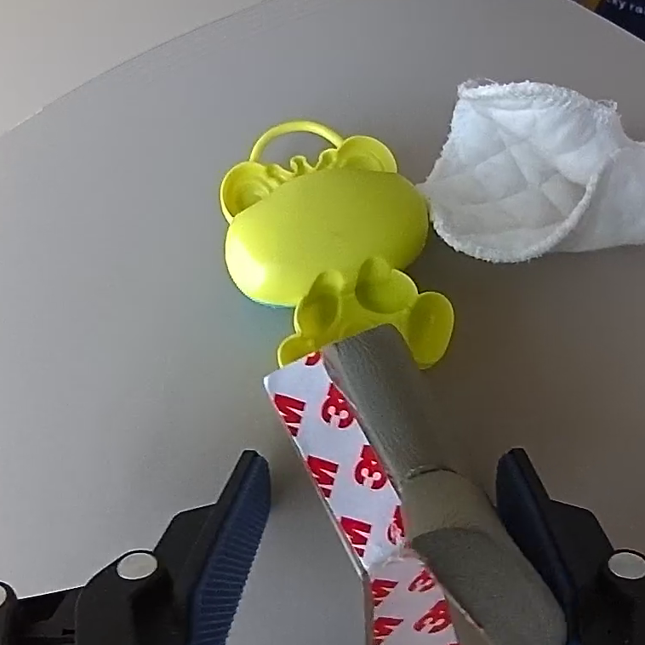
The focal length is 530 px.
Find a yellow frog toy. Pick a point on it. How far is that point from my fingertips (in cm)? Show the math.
Where the fingertips would meet: pixel (385, 483), depth ≈ 13.1 cm
Yellow frog toy: pixel (324, 236), depth ≈ 12.5 cm
Forward = object depth - fingertip depth = 12.5 - 13.1 = -0.6 cm
Right of the fingertips ≈ -1.5 cm
Down from the fingertips ≈ -6.1 cm
Distance = sqrt(forward^2 + right^2 + down^2) = sqrt((-0.6)^2 + (-1.5)^2 + (-6.1)^2) = 6.3 cm
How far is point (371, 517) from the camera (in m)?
0.099
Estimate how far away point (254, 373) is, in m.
0.138
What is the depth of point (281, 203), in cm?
12.5
